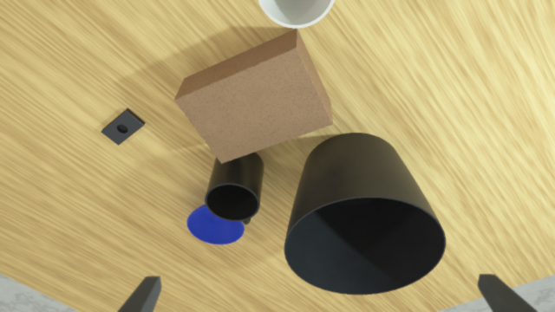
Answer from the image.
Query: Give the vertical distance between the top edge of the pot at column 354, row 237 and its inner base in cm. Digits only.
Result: 16
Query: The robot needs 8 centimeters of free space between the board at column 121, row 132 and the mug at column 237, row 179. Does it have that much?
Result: yep
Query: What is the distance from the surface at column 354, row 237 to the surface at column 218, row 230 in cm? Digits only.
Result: 25
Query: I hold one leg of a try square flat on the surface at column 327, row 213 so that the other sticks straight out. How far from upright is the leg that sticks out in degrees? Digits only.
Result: 79
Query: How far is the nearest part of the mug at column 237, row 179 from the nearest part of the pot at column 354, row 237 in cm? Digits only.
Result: 5
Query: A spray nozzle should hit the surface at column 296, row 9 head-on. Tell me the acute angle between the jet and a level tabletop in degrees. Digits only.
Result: 8
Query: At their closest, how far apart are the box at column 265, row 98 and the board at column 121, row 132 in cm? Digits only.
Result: 10
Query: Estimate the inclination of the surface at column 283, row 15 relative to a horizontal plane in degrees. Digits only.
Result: 83
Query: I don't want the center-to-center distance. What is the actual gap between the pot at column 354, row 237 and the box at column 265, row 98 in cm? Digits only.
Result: 5
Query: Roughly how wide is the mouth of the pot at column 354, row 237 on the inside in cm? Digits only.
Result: 21
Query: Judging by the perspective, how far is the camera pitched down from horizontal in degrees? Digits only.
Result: 50
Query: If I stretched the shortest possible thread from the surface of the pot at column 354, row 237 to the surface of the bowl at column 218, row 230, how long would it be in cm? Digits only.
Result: 11
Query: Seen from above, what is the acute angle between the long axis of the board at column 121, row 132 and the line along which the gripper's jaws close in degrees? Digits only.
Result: 38
